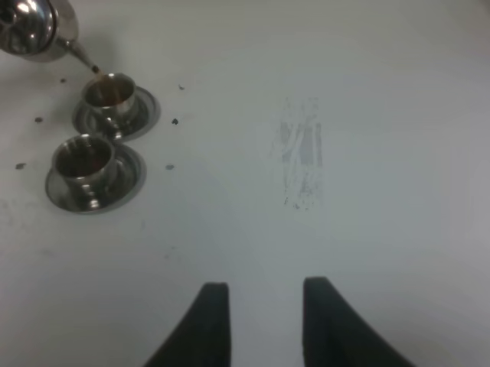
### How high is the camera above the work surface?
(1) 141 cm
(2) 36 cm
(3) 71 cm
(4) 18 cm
(2)

